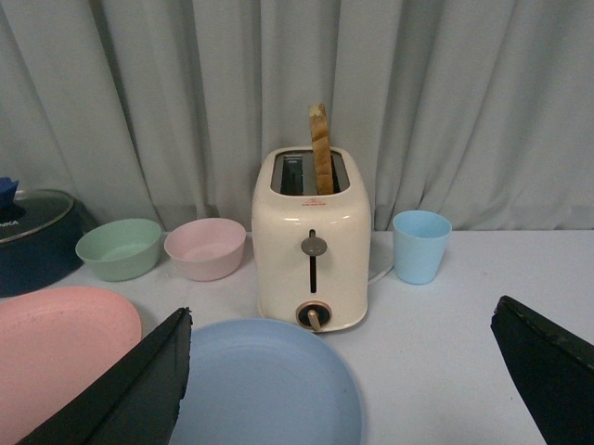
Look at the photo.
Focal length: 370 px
Q: Depth estimate for the light blue cup, please. Report lengths in centimetres. Round it.
A: 49
Q: What size is the light blue cup along its longest edge (centimetres)? Round it.
A: 10
Q: Estimate the light blue cup's real width, not how big it looks in the image. Report lengths in centimetres. Round it.
A: 7
Q: which is deeper the pink plate seen at (65, 336) or the blue plate seen at (266, 382)
A: pink plate
Q: Roughly how far is the light blue cup seen at (418, 261) from the blue plate seen at (266, 382) in the actual scene (centimetres)? Round it.
A: 25
